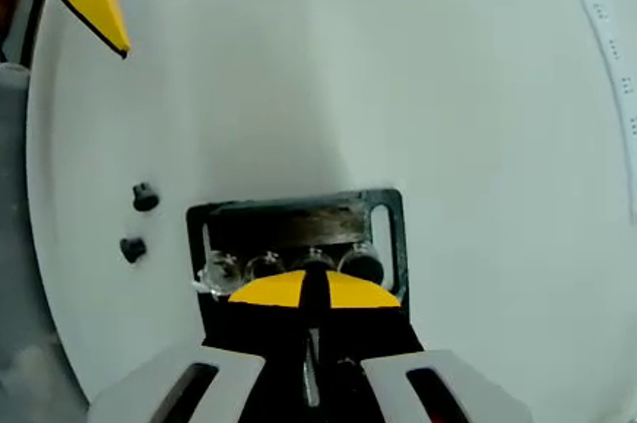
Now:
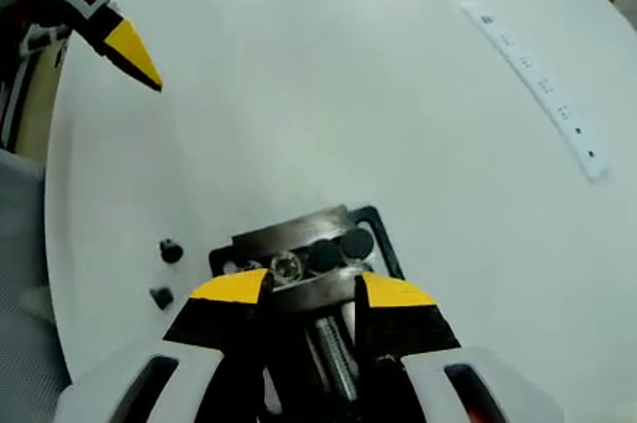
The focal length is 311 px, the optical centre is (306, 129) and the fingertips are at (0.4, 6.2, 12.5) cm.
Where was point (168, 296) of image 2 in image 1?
[141, 249]
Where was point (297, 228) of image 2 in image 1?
[297, 220]
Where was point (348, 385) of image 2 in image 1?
[311, 389]
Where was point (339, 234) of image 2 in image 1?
[345, 241]
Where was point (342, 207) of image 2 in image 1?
[358, 200]
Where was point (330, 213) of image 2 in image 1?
[341, 210]
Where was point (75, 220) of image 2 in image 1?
[53, 148]
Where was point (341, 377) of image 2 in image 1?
[306, 380]
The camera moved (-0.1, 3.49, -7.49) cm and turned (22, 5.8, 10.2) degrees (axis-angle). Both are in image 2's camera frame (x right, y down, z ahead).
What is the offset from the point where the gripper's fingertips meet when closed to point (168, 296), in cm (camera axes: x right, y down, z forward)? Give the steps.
Match in image 1: (141, 249)
Lens distortion: significant, but it mostly cancels in the depth
Corrected for the turn = (141, 249) rotated by (-22, -5.8, -10.2) degrees = (83, 484)
Shift in y = 484 − 296 = 188 px
Pixels from centre = 484 − 129 = 355 px
Depth = (focal length × move down − pixels from centre × move ahead) / shift = (311 × 3.49 − 355 × (-7.49)) / 188 = (1085.39 − (-2658.95)) / 188 = 3744.34 / 188 = 19.9 cm
Right of the camera ≈ -10.6 cm
Down from the camera ≈ 13.0 cm
Offset = (right, down, depth) − fingertips = (-10.6, 13.0, 19.9) − (0.4, 6.2, 12.5) = (-11.0, 6.8, 7.4) cm
If I closed now, would that point be between the fingertips? no
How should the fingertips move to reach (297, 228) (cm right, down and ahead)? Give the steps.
Match in image 1: (297, 220)
Lens distortion: small
Corrected for the turn = (297, 220) rotated by (-22, -5.8, -10.2) degrees = (292, 379)
Shift in y = 379 − 228 = 151 px
Pixels from centre = 379 − 129 = 250 px
Depth = (focal length × move down − pixels from centre × move ahead) / shift = (311 × 3.49 − 250 × (-7.49)) / 151 = (1085.39 − (-1872.5)) / 151 = 2957.89 / 151 = 19.6 cm
Right of the camera ≈ -0.6 cm
Down from the camera ≈ 6.5 cm
Offset = (right, down, depth) − fingertips = (-0.6, 6.5, 19.6) − (0.4, 6.2, 12.5) = (-1.0, 0.3, 7.1) cm
If I closed now, would that point be between the fingertips? no
